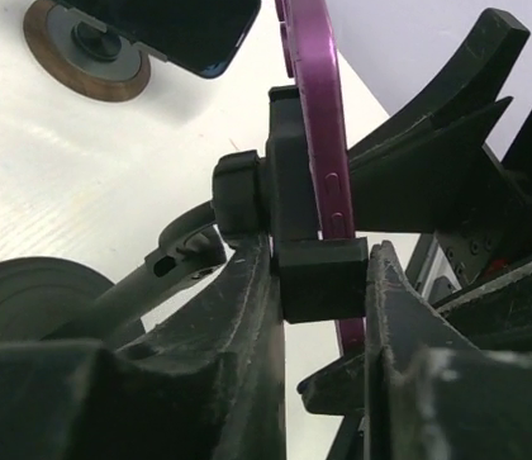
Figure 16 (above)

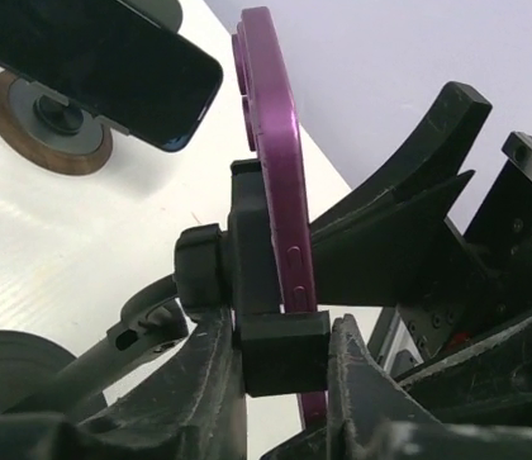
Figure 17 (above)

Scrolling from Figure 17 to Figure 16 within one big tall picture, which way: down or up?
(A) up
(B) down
(B)
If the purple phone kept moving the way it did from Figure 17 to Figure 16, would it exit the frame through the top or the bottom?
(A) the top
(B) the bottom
(A)
